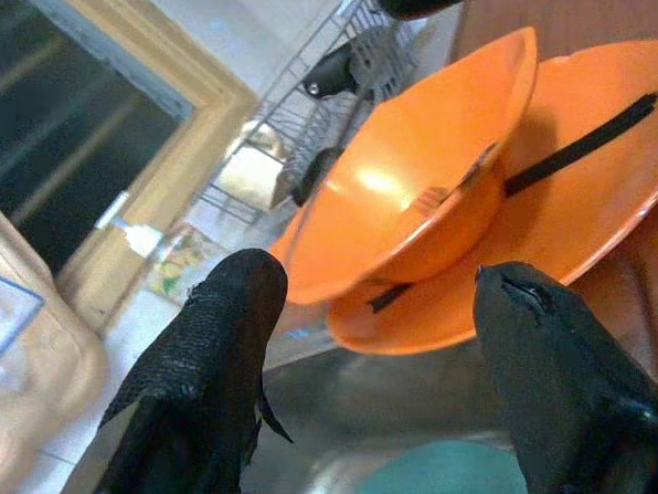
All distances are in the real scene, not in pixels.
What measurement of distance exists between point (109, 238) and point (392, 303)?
1.440 feet

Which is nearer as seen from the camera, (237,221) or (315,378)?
(315,378)

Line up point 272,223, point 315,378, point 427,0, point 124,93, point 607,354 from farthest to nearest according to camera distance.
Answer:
point 124,93
point 272,223
point 315,378
point 427,0
point 607,354

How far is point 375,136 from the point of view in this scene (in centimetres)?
34.8

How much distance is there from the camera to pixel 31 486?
0.410 metres

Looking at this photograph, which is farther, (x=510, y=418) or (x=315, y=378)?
(x=315, y=378)

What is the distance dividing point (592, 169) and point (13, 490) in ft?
1.691

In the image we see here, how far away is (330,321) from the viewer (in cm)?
27.2

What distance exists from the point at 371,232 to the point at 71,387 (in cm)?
33.7

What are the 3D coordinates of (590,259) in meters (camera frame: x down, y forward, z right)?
(0.005, 0.163, 0.097)

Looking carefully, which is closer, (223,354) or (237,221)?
(223,354)

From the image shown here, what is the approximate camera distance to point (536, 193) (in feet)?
0.770

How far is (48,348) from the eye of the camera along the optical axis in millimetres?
437

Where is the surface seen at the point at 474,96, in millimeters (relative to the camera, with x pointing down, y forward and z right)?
(-96, 280, 93)

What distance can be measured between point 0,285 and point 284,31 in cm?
63.9

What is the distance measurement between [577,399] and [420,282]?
194 mm

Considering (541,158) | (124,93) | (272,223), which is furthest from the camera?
(124,93)

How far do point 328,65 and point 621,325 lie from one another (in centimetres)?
54.3

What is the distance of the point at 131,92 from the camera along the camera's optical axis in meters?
0.700

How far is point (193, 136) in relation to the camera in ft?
2.280

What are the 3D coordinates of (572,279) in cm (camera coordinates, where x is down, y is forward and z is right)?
(1.2, 16.4, 9.1)

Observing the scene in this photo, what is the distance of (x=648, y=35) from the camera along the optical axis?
251mm

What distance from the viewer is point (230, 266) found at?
9.3cm
